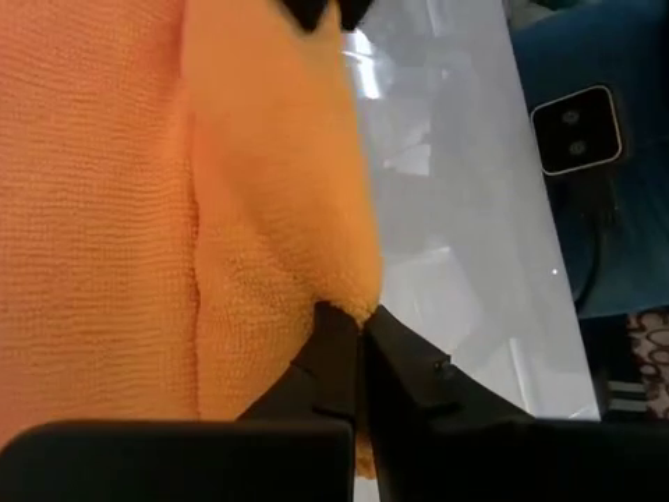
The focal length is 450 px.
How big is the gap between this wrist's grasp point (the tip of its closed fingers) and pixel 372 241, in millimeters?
23

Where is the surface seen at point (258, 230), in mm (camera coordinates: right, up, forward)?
(-19, 5, 113)

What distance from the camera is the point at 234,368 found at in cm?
11.0

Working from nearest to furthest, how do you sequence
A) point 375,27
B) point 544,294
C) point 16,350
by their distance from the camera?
point 16,350 < point 375,27 < point 544,294

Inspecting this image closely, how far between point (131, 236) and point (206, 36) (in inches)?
2.38

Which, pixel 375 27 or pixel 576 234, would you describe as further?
pixel 576 234

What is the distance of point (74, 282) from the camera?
0.108 metres

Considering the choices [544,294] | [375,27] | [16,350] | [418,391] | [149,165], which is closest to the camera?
[418,391]

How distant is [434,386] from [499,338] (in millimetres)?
185

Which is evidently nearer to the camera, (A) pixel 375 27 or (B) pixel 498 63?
(A) pixel 375 27

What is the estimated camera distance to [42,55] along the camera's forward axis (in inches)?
4.44

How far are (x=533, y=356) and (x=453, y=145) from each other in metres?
0.125

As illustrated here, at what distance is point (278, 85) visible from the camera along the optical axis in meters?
0.117

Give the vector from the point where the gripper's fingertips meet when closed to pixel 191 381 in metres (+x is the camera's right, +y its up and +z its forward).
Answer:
(-0.044, -0.015, 0.009)

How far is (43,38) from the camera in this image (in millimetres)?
114

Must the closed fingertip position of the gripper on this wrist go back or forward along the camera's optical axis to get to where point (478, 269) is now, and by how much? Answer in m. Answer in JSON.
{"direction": "forward", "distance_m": 0.122}

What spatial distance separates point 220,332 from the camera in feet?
0.372

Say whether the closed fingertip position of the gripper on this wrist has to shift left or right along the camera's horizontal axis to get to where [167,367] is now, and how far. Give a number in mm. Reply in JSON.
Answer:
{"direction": "left", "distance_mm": 50}

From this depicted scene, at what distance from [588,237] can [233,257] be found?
0.844 feet

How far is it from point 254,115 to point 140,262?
5.0 cm

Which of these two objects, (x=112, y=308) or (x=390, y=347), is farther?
(x=112, y=308)

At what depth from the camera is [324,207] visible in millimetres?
108

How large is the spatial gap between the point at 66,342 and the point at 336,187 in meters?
0.075

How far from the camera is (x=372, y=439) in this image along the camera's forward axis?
90 millimetres

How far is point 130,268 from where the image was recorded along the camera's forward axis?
0.117 meters

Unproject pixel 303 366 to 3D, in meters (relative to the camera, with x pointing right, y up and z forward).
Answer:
(-0.005, -0.019, 0.073)

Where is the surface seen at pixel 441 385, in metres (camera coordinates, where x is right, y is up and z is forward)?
(0.016, -0.020, 0.067)
